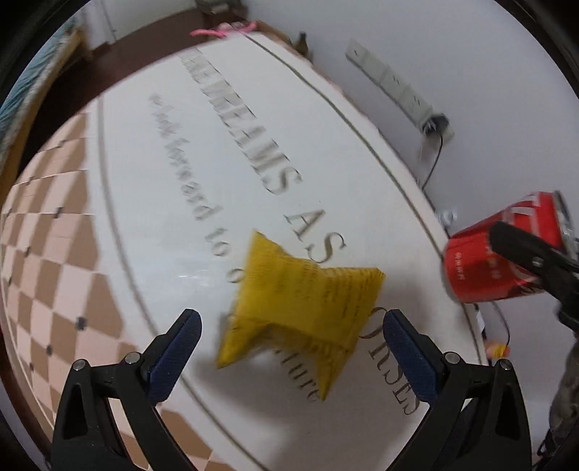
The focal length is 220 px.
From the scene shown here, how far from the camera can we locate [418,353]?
0.233 ft

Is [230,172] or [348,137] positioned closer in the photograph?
[230,172]

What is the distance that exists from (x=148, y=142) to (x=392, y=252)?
0.806ft

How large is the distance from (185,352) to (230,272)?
0.239ft

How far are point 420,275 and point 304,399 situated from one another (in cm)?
13.8

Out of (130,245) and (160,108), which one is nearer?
(130,245)

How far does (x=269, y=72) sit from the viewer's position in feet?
0.664

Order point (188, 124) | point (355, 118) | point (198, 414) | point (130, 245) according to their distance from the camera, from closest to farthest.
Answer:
point (198, 414) < point (130, 245) < point (188, 124) < point (355, 118)

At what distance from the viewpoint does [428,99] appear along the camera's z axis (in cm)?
40.6

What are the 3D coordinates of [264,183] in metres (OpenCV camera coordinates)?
(-0.022, -0.049, 0.169)

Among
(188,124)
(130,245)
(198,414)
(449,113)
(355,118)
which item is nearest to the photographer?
(198,414)

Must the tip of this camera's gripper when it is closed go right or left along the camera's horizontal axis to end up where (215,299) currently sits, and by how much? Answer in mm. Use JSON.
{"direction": "left", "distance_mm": 53}

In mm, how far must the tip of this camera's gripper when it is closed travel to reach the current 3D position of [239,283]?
42

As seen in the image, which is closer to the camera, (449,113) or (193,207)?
(193,207)

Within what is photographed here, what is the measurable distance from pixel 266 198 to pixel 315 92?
0.143 m

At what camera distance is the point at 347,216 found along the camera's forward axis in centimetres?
17.1

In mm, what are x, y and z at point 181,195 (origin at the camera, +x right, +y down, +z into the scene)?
(-88, -40, 159)

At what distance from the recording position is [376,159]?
0.188 metres

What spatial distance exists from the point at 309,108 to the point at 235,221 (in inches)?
5.43

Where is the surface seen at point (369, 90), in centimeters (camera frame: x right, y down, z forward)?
(25.2, -50.5, 56.3)

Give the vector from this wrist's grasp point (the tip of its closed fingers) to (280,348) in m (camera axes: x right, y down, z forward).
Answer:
(-0.008, 0.036, 0.012)

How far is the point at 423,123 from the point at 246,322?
65.1cm

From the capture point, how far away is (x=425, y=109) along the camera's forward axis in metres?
0.435

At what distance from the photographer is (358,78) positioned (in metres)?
0.563

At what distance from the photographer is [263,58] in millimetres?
209

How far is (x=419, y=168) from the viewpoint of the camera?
0.581 m

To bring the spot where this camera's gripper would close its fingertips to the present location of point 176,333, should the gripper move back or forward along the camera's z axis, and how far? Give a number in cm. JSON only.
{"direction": "back", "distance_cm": 4.9}
